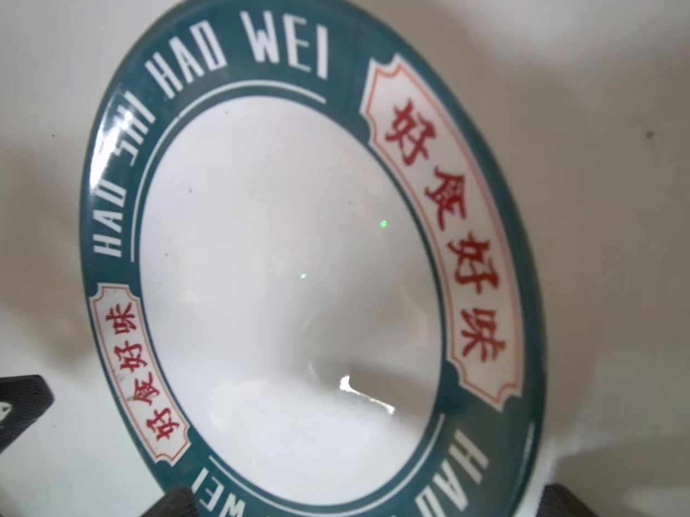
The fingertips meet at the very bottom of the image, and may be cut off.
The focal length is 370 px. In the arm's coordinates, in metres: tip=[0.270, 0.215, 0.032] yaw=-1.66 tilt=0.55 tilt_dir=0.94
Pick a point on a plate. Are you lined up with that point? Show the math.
Plate: at (313, 288)
Where the gripper would land: (399, 455)
Error right in the image ≈ -0.029 m
Error up in the image ≈ 0.049 m
Image right, in the arm's axes = (cos(yaw), sin(yaw)) = (cos(-1.66), sin(-1.66)) = (-0.089, -0.996)
Image up, in the arm's axes = (-sin(yaw), cos(yaw)) = (0.996, -0.089)
Move = error right · image right + error up · image up = -0.029 · (-0.089, -0.996) + 0.049 · (0.996, -0.089) = (0.051, 0.025) m
Target = tip + move = (0.270, 0.215) + (0.051, 0.025) = (0.321, 0.240) m
Distance to move = √(0.051² + 0.025²) = 0.057 m
Lined up (within 0.02 m)? 0.057 ≥ 0.02, so no
